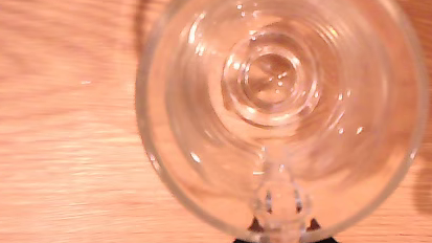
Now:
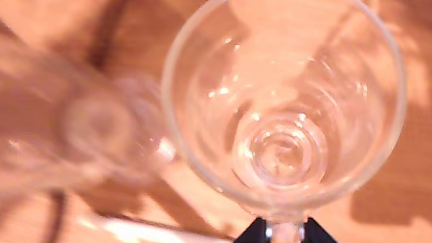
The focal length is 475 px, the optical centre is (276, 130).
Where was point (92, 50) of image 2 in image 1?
out of view
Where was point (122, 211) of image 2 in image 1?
out of view
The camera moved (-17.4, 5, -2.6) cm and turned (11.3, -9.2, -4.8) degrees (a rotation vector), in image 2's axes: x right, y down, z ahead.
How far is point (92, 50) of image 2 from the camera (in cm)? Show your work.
Match in image 1: out of view, so can't triangulate
Depth ≈ 27.0 cm
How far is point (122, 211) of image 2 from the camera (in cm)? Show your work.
Match in image 1: out of view, so can't triangulate
Depth ≈ 26.4 cm
